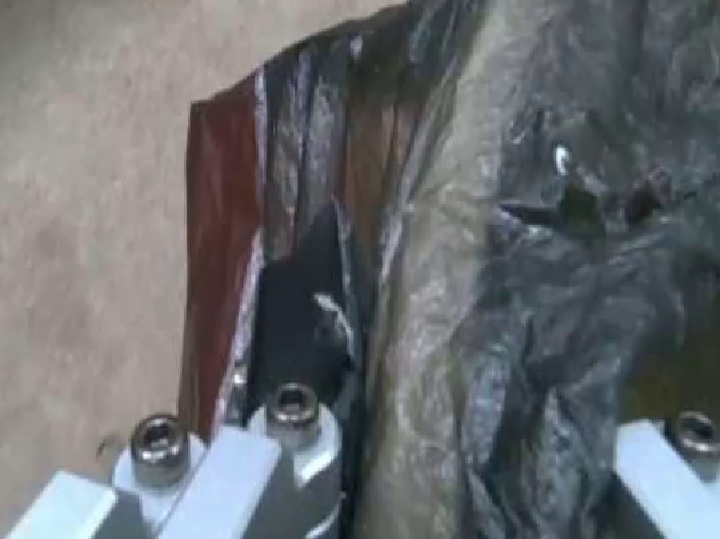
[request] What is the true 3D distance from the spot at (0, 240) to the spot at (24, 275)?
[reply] roughly 2.5 cm
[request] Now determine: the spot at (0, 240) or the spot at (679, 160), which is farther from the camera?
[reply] the spot at (0, 240)
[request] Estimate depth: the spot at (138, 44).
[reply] roughly 49.2 cm
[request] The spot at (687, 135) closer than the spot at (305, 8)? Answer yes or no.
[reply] yes
